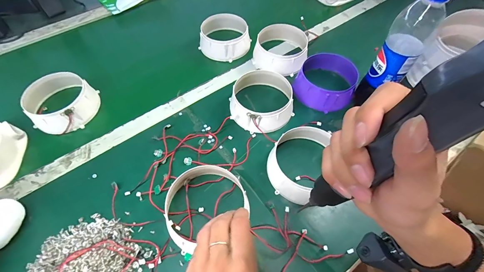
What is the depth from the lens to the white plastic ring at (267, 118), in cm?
48.7
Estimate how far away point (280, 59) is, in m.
0.549
